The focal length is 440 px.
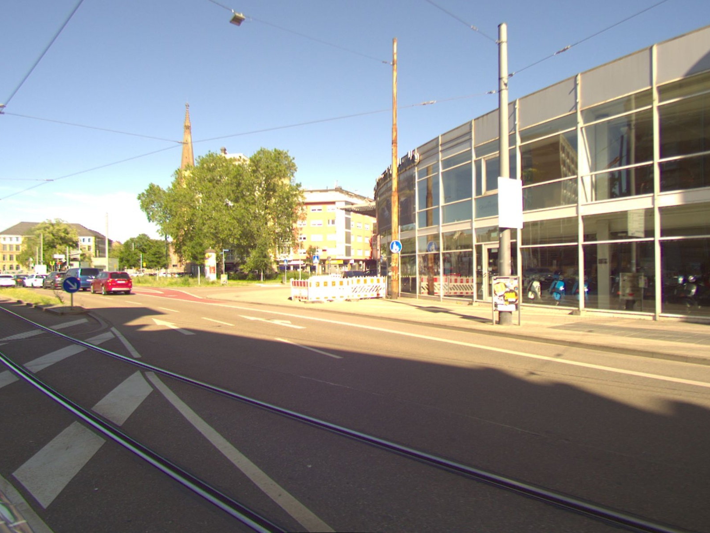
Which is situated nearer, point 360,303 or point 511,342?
point 511,342

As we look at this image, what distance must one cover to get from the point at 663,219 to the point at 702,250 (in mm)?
19030

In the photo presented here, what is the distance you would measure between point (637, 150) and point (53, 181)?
25.8 metres

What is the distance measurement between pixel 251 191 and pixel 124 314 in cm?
4595

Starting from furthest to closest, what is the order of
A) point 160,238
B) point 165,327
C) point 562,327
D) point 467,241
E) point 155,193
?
point 155,193 > point 160,238 > point 467,241 > point 165,327 > point 562,327

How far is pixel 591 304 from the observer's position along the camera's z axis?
1456 centimetres

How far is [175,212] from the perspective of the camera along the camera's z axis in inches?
2565

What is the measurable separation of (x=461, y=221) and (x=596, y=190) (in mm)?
5183

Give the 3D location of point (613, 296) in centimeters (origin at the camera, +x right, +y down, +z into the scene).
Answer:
(800, 90, 1420)

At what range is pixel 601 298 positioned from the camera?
14.9m

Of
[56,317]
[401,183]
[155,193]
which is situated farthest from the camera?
[155,193]

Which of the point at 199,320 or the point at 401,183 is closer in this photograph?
the point at 199,320

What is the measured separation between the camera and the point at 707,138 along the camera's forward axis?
1730cm

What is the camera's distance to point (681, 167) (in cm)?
2184

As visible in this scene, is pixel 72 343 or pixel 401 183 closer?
pixel 72 343

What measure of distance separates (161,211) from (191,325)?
66663mm

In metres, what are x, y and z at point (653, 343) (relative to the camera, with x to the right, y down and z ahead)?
(5.66, 1.42, 8.72)

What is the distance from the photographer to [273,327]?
11983mm

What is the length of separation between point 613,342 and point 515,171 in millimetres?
14691

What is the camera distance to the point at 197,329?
37.1ft

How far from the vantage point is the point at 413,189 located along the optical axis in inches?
862

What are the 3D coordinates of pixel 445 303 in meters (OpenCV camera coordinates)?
(3.81, 1.50, 18.98)

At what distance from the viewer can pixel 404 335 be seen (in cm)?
1061
